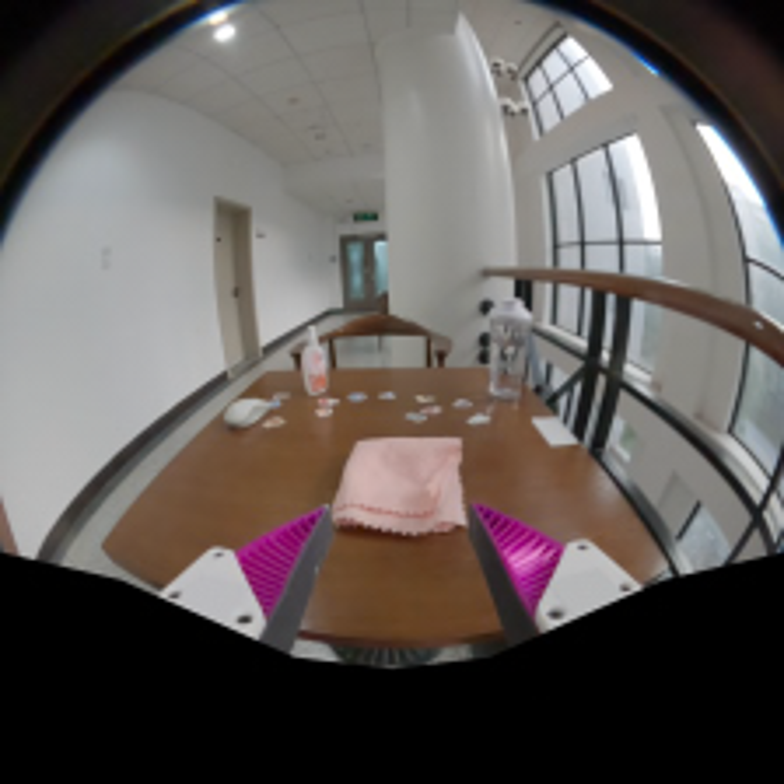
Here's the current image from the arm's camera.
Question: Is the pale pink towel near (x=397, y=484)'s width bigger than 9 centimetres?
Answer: yes

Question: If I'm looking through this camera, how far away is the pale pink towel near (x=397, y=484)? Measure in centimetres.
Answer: 36.7 centimetres

